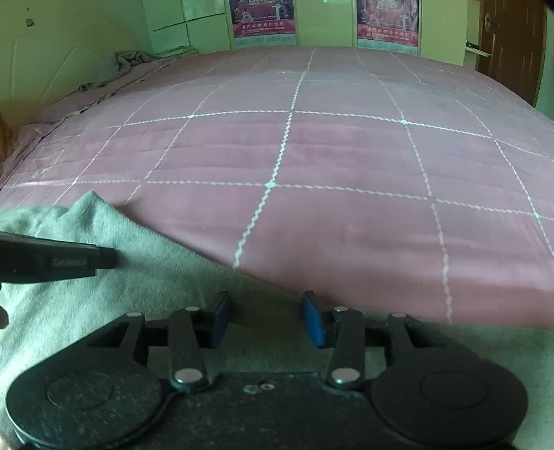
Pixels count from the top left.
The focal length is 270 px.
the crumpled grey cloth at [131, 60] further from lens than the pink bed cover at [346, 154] yes
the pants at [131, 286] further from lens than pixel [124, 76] no
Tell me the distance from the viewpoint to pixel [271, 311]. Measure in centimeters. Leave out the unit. 12.7
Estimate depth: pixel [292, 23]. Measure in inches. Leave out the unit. 52.6
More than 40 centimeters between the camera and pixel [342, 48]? yes
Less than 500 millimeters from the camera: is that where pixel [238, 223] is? yes
